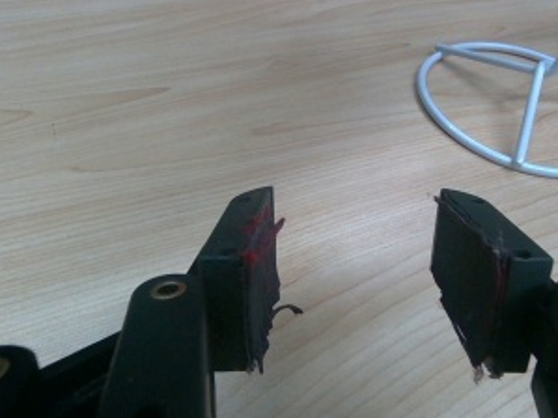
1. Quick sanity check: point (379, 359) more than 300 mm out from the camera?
No
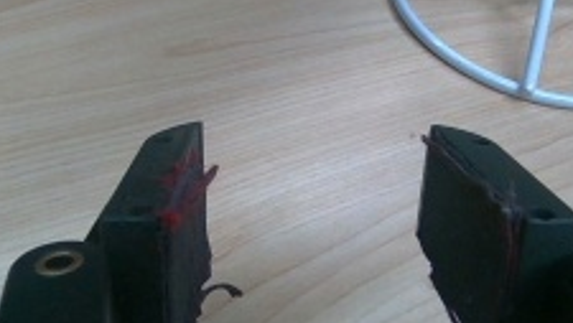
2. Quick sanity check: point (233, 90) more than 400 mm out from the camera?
No
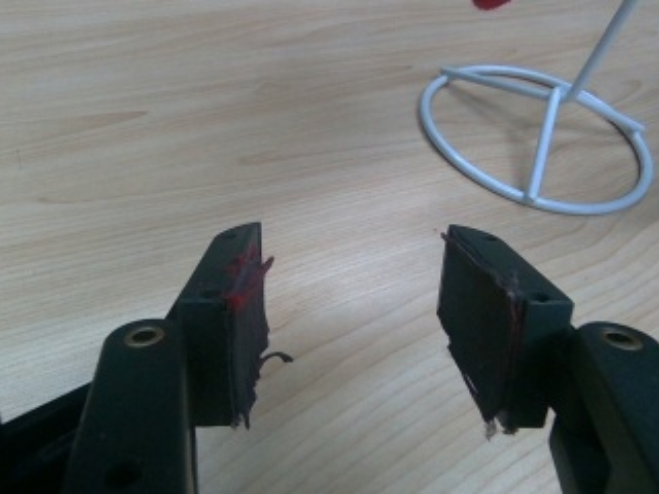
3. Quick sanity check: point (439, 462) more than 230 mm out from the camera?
No
